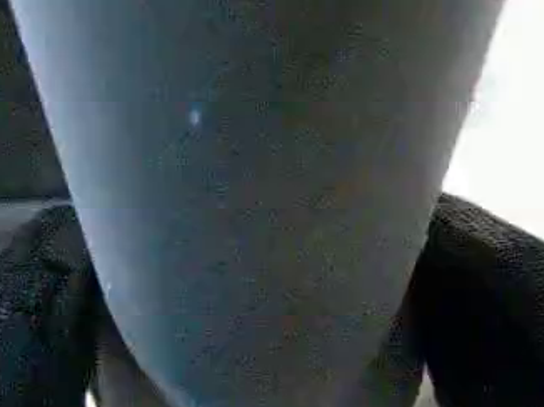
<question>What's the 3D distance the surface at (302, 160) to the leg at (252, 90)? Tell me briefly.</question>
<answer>About 0.8 centimetres.</answer>
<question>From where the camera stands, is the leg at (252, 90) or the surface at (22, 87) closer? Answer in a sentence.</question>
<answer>It looks like the leg at (252, 90) is nearer.</answer>
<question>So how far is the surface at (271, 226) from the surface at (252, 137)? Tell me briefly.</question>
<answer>Roughly 1.0 centimetres.</answer>
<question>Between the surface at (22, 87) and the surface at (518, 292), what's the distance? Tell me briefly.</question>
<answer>Looks like 16.3 centimetres.</answer>
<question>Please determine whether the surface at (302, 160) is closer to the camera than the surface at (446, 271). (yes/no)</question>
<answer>yes</answer>
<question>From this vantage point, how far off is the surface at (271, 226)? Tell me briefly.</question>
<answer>Roughly 5.7 centimetres from the viewpoint.</answer>
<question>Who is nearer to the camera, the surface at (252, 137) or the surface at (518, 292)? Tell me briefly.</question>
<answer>the surface at (252, 137)</answer>
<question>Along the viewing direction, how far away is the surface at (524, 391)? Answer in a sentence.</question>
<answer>I'd estimate 7.6 centimetres.</answer>
